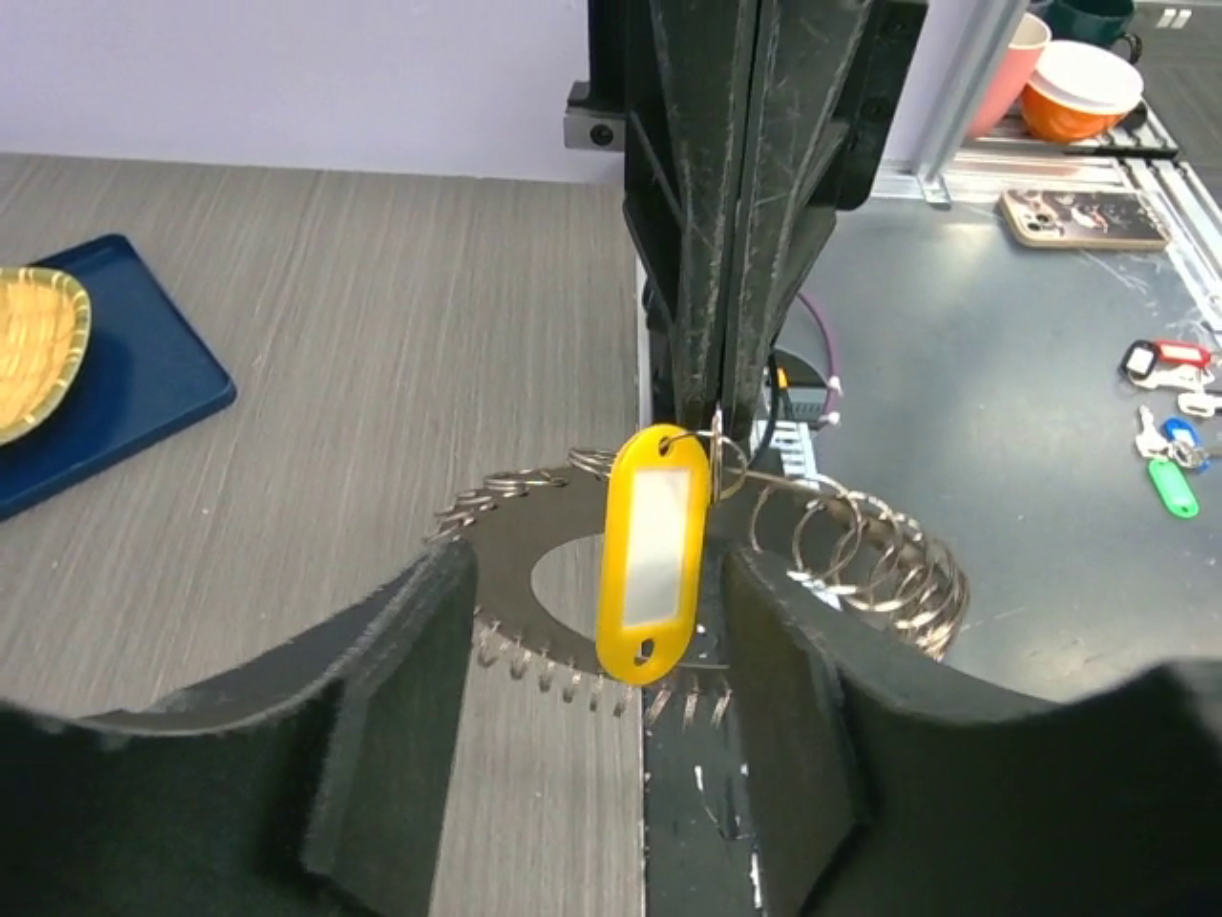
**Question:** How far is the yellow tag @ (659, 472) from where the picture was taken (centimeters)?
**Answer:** 13.5 cm

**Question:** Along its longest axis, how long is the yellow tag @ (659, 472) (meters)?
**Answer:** 0.050 m

